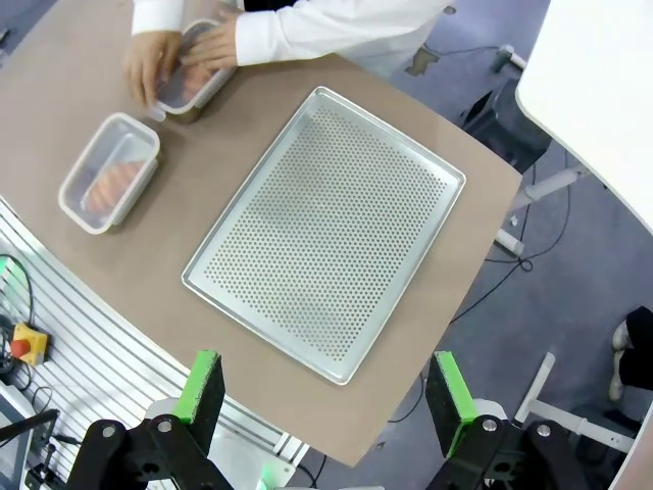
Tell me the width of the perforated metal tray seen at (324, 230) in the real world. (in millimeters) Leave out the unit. 311
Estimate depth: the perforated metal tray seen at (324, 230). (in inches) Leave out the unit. 23.0
